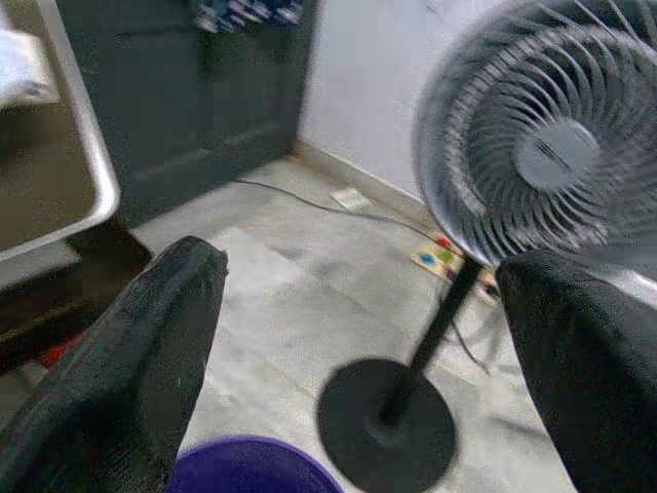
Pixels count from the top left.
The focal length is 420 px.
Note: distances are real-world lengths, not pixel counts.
straight-line distance the point at (369,256) to the point at (517,217) = 79.7 cm
the point at (360,200) distance to camera = 137.6 cm
distance from camera to the point at (353,214) = 132.3 cm
